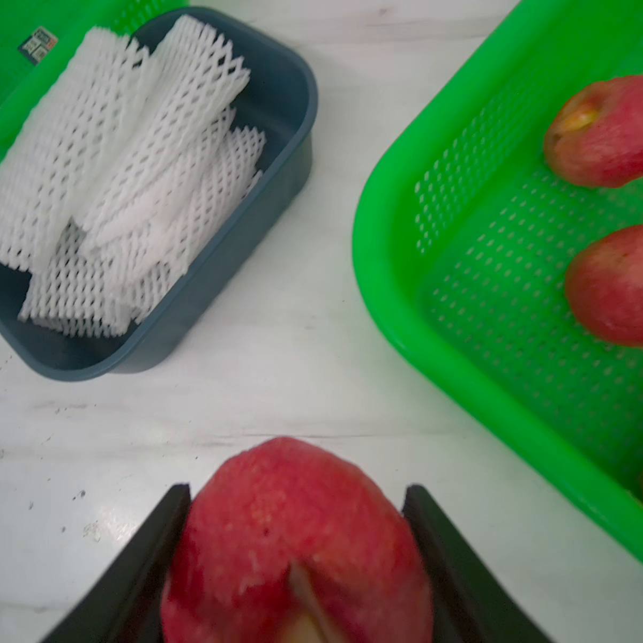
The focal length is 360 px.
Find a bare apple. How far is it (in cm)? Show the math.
Location: (294, 535)
Endpoints: (180, 540), (414, 540)
Size in pixels = 414 - 180 = 234 px
Physical size ≈ 4.9 cm
Depth = focal length · physical size / size in pixels = 360 · 4.9 / 234 = 7.5 cm
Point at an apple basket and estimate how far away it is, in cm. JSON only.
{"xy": [378, 267], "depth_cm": 15.7}
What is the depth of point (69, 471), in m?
0.254
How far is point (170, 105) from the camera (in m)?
0.215
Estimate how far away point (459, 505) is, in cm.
21.1
